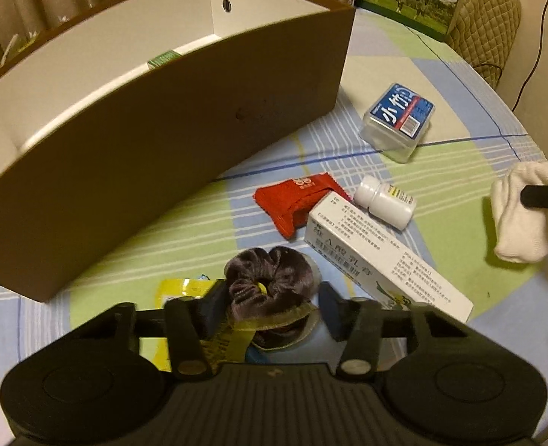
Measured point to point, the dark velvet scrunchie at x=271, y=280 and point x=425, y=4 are 56cm apart.
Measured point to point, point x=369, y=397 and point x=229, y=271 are 11cm apart.
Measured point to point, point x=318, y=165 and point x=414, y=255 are 12cm apart.
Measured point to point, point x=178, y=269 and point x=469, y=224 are 26cm apart.
